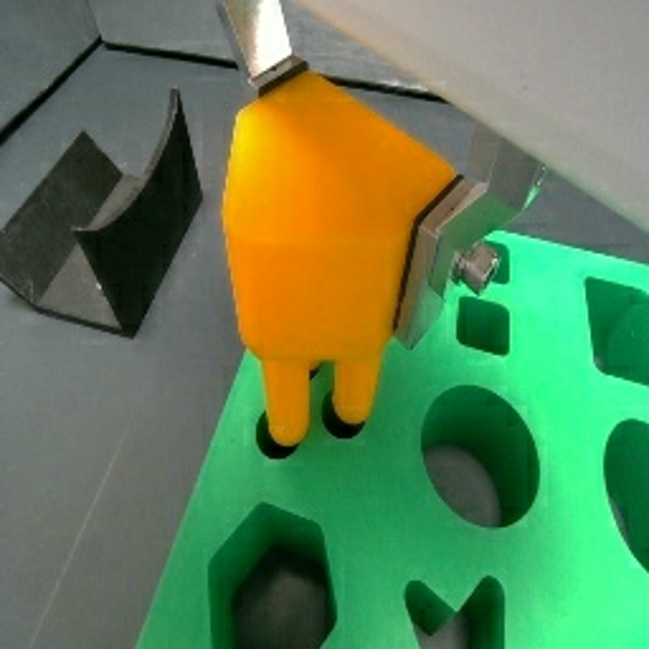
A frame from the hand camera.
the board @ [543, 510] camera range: 0.167 meters
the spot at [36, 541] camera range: 0.214 meters
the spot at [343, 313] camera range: 0.132 meters
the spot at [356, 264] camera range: 0.122 meters
